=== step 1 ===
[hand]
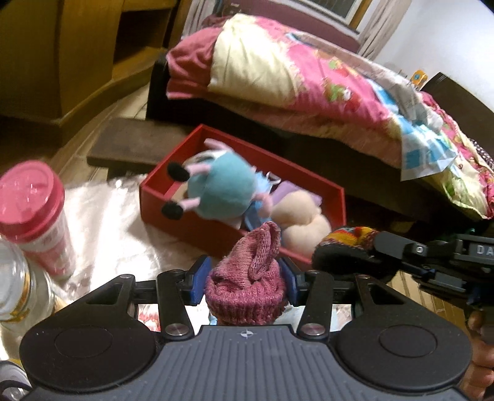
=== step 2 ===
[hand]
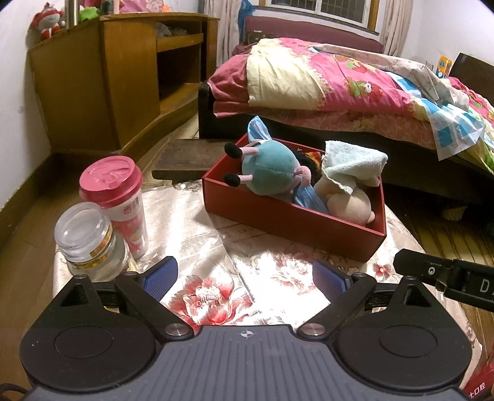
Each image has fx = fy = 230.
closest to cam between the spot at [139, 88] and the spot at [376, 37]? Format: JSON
{"estimate": "spot at [139, 88]"}

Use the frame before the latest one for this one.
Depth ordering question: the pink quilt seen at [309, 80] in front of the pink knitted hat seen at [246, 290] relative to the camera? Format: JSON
{"estimate": false}

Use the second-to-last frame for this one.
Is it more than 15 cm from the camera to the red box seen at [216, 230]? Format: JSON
{"estimate": true}

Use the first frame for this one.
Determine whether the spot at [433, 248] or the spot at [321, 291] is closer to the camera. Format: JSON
{"estimate": "spot at [321, 291]"}

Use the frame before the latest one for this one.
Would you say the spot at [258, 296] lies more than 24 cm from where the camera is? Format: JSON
{"estimate": false}

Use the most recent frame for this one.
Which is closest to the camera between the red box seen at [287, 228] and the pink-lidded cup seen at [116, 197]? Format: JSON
{"estimate": "pink-lidded cup"}

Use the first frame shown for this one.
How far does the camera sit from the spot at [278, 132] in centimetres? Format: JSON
{"estimate_cm": 54.1}

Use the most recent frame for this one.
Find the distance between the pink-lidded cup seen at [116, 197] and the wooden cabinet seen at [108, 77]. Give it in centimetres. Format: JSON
{"estimate_cm": 62.3}

